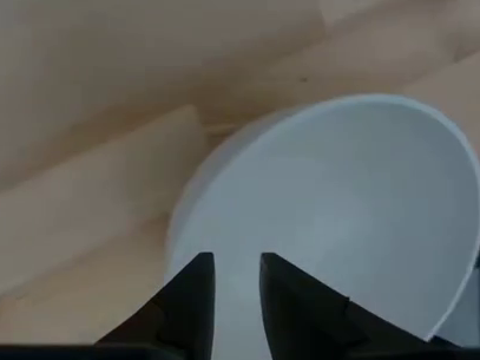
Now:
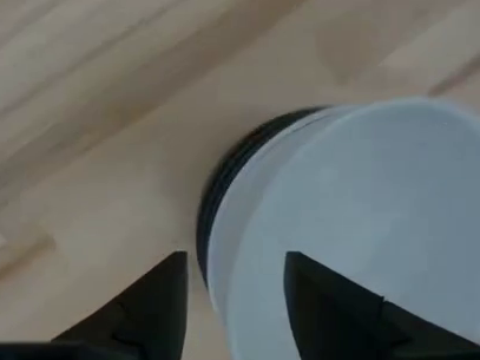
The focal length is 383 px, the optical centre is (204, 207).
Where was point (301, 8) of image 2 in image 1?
out of view
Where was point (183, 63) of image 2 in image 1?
out of view
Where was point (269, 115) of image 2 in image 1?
out of view
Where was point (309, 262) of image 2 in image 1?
on the gripper
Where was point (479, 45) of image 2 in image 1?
out of view
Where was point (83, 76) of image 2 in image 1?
out of view
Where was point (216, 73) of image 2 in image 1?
out of view
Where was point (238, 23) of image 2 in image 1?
out of view
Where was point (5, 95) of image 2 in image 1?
out of view
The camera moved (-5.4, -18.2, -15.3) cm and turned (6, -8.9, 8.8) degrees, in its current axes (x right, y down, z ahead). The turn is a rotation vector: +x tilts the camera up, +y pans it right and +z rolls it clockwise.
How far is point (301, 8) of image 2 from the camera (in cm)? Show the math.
In image 1: out of view, so can't triangulate
Depth by eye: about 27.9 cm
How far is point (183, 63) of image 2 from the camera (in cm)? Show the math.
In image 1: out of view, so can't triangulate
Depth by eye: about 26.8 cm
